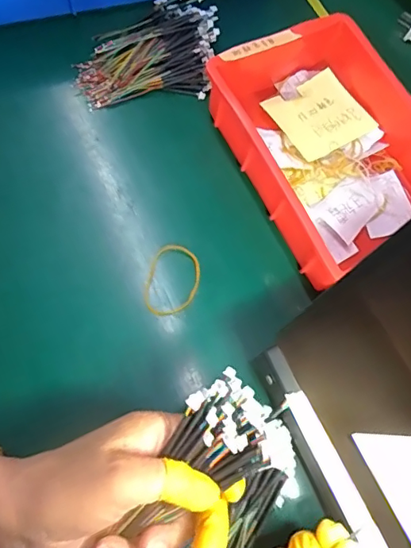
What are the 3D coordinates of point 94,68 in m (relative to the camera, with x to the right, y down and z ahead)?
(-0.103, -0.188, 0.416)

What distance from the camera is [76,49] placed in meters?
0.421

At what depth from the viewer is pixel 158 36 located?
0.424 m

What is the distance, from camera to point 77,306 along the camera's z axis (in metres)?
0.356

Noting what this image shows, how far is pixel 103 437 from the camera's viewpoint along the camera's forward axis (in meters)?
0.269

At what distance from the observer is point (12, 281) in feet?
1.205

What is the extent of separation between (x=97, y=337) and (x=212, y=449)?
0.387 ft

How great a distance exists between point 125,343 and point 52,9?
0.321 m

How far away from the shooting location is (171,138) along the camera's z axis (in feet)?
1.336

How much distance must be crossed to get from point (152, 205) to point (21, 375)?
0.158m

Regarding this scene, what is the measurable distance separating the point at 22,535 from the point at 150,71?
0.352m

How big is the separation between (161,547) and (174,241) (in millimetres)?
198

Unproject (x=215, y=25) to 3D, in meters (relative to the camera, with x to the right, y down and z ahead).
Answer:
(0.009, -0.236, 0.428)

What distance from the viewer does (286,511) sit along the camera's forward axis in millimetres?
324

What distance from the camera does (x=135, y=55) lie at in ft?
1.363

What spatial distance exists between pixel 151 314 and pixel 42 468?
0.413ft

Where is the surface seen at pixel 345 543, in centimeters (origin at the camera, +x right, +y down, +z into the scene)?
(6.8, 12.9, 25.9)

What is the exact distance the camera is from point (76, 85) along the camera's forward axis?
1.357ft

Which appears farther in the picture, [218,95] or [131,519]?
[218,95]

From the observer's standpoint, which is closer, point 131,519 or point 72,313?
point 131,519
